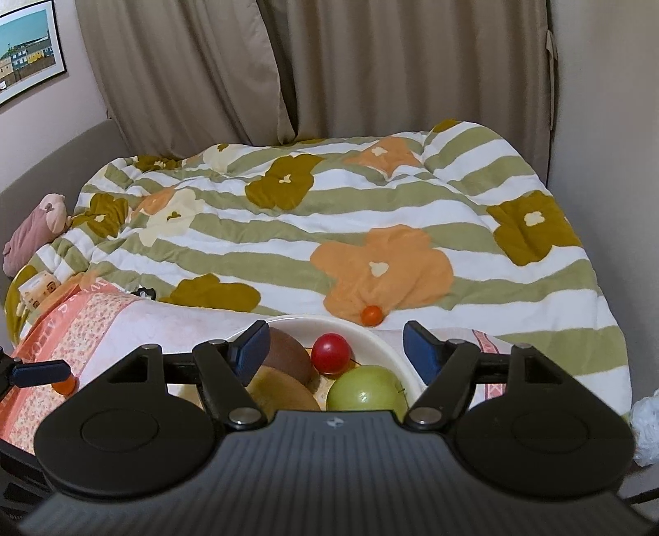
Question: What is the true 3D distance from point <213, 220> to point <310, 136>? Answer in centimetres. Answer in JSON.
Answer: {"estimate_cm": 57.6}

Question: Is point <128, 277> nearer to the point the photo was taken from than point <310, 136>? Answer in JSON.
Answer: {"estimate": true}

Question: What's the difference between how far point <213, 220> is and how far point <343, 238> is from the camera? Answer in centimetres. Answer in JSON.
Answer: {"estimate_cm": 14.8}

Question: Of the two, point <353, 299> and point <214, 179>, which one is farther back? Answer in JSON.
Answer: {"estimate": "point <214, 179>"}

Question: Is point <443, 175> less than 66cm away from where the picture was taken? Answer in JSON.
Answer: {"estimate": false}

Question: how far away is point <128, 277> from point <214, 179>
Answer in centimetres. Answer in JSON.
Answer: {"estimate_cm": 49.0}

